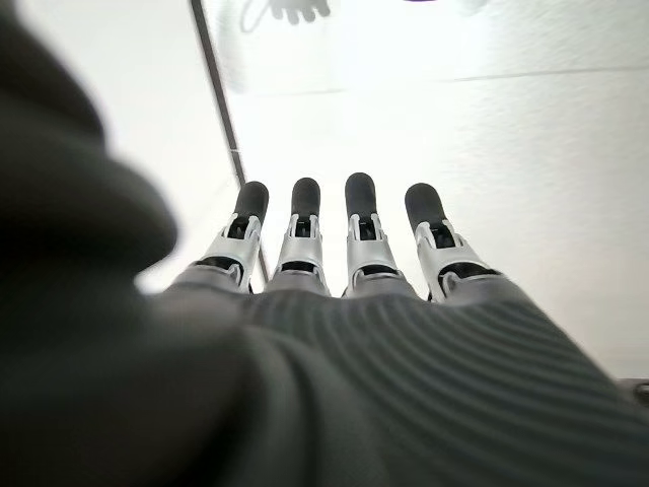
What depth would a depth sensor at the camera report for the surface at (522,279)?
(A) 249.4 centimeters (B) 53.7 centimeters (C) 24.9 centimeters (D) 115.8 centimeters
B
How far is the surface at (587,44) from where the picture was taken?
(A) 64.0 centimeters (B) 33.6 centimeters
B
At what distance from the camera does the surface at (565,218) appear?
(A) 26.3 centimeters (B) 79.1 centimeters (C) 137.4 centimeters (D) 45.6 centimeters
D
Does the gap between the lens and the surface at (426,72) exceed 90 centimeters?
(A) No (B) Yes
A
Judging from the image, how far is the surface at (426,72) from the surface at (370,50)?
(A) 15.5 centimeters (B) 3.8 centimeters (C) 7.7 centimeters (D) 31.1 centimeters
C
